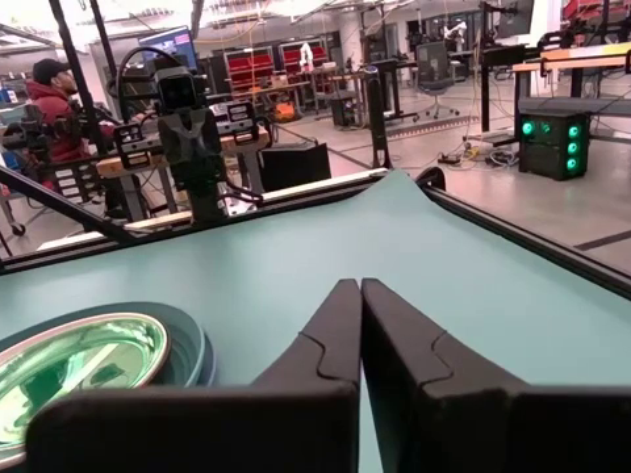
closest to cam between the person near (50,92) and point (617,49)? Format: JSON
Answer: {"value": "person near (50,92)"}
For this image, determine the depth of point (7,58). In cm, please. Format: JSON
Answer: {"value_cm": 398.0}
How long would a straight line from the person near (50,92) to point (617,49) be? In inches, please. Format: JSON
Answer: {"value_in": 138.1}
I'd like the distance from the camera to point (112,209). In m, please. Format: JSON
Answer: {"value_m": 2.274}
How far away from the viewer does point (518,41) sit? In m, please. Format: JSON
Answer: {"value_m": 3.700}
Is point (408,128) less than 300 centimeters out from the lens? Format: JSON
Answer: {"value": false}
